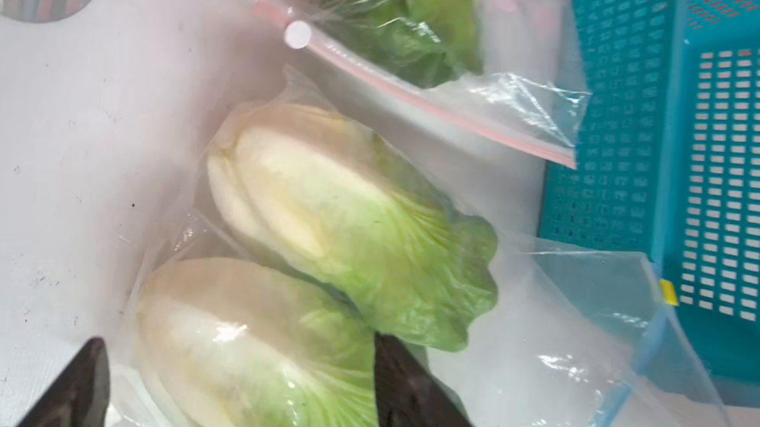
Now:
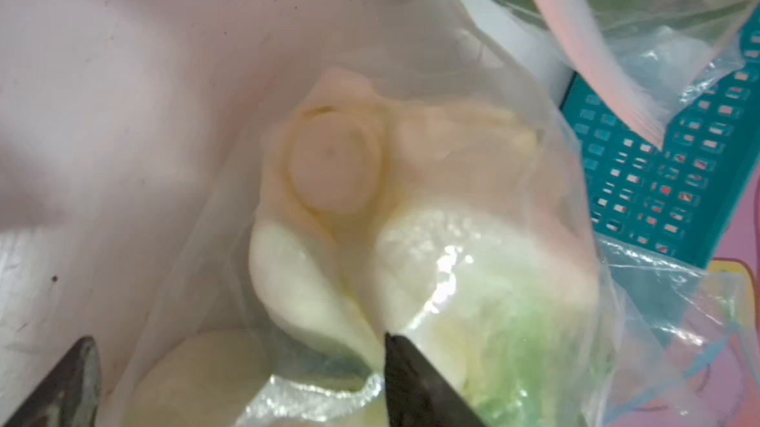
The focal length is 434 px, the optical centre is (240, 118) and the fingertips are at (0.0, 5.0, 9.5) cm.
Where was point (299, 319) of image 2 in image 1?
[242, 228]
